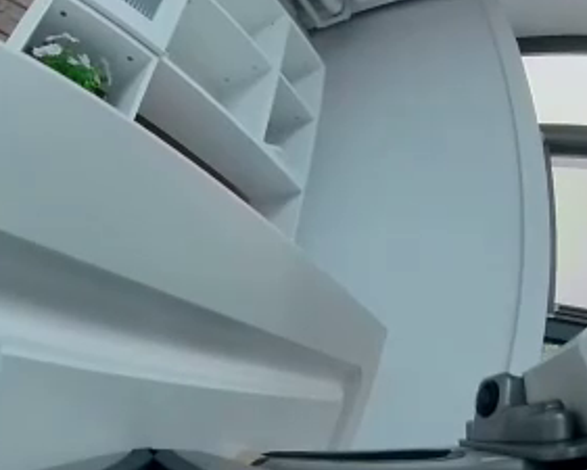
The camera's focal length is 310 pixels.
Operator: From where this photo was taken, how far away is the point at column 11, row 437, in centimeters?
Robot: In camera coordinates, the point at column 11, row 437 has a depth of 5.5 centimeters.
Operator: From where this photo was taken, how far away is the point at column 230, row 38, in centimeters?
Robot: In camera coordinates, the point at column 230, row 38 has a depth of 99.2 centimeters.
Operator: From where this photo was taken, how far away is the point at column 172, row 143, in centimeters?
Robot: In camera coordinates, the point at column 172, row 143 has a depth of 104.1 centimeters.
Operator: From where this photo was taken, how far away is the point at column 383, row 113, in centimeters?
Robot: In camera coordinates, the point at column 383, row 113 has a depth of 172.2 centimeters.
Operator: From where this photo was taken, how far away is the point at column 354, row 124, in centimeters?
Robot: In camera coordinates, the point at column 354, row 124 has a depth of 177.0 centimeters.
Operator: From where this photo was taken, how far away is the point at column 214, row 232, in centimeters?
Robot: In camera coordinates, the point at column 214, row 232 has a depth of 12.0 centimeters.
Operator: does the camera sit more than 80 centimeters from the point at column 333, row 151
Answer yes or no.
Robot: Yes.
